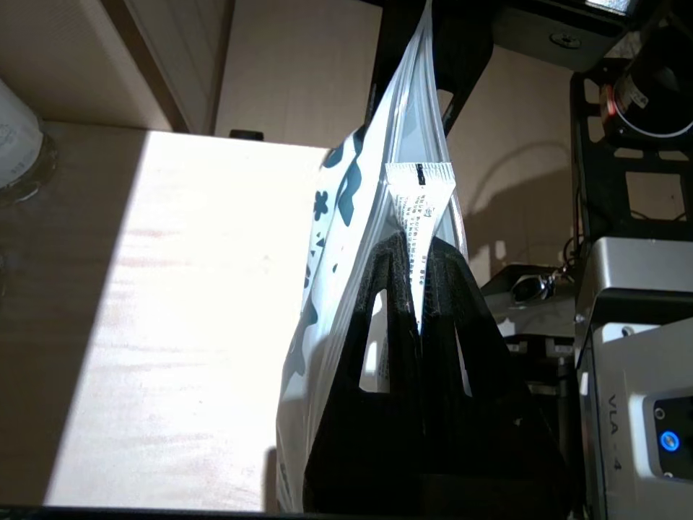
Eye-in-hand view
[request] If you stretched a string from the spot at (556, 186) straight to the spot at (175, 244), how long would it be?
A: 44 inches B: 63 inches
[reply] A: 44 inches
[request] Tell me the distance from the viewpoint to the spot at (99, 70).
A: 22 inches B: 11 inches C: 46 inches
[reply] B: 11 inches
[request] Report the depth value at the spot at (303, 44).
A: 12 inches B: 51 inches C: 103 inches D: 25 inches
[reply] B: 51 inches
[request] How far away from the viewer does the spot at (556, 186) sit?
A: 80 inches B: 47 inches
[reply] B: 47 inches
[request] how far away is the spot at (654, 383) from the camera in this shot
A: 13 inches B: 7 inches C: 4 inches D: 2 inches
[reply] A: 13 inches
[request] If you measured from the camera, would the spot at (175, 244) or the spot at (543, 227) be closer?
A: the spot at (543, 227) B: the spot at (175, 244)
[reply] B: the spot at (175, 244)
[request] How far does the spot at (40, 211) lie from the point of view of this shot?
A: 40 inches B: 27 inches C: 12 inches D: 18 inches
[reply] C: 12 inches
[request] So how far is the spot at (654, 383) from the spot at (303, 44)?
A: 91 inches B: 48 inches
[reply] B: 48 inches
